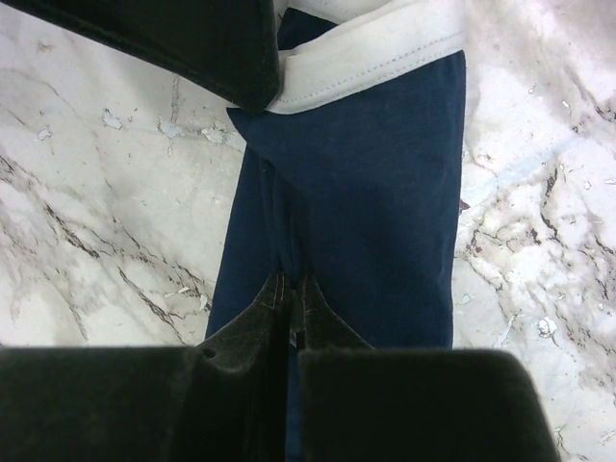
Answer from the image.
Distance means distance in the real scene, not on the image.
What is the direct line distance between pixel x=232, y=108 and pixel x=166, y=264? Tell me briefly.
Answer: About 0.074 m, straight-line.
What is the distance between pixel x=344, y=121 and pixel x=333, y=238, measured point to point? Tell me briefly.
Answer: Around 0.039 m, point to point.
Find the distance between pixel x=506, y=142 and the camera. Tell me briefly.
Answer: Somewhere near 0.138 m.
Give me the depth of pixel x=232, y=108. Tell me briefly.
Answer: Maybe 0.127 m.
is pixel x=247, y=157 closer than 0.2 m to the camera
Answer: Yep
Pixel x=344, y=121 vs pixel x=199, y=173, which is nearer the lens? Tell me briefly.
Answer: That would be pixel x=344, y=121.
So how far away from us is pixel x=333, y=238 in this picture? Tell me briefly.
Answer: Roughly 0.131 m.
